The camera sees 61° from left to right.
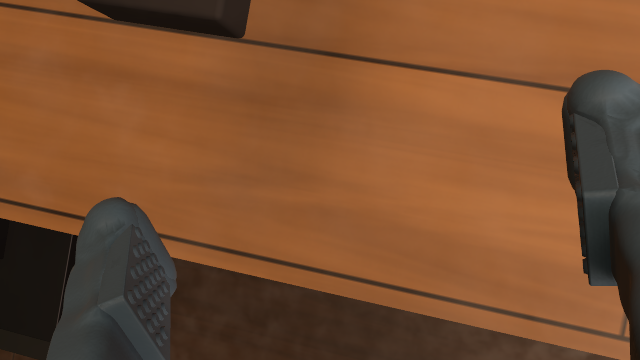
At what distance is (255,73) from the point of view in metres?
0.286

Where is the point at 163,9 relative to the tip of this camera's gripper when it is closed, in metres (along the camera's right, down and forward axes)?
(-0.050, -0.048, 0.013)

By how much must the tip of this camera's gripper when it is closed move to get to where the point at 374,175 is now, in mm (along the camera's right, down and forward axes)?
(20, -4, 139)

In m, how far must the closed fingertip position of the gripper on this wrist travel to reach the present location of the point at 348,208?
0.142

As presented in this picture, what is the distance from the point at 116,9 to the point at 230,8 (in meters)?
0.034

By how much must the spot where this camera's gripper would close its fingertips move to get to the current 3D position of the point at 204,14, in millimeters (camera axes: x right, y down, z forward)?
(-38, -46, 11)

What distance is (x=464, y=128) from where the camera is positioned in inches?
10.51

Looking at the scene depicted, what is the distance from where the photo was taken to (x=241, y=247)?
0.287 m

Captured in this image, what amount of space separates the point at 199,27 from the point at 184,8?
0.012 metres

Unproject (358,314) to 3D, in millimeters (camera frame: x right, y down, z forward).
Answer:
(73, 254, 1029)

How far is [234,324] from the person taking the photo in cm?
107.3

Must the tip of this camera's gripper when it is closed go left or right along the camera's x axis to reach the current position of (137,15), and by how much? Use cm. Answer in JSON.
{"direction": "left", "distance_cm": 6.0}

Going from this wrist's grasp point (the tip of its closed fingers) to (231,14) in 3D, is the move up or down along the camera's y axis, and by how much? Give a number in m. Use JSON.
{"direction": "up", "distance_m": 0.048}

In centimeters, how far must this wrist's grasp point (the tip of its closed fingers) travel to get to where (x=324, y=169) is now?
14.4

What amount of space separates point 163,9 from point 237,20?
0.021 meters

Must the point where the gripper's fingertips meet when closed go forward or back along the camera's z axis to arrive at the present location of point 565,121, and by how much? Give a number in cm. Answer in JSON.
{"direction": "back", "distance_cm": 1.9}

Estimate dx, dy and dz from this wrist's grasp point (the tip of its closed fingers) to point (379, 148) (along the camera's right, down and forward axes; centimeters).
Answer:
(2.3, -1.7, 13.9)

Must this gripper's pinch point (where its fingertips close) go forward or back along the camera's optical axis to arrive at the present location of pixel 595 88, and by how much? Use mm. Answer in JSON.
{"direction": "back", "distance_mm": 27}

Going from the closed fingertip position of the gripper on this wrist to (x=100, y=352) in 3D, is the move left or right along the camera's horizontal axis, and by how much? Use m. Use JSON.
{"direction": "left", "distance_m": 0.047}

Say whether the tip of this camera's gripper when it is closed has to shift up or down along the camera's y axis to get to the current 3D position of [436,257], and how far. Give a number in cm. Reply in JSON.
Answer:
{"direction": "down", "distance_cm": 3.7}
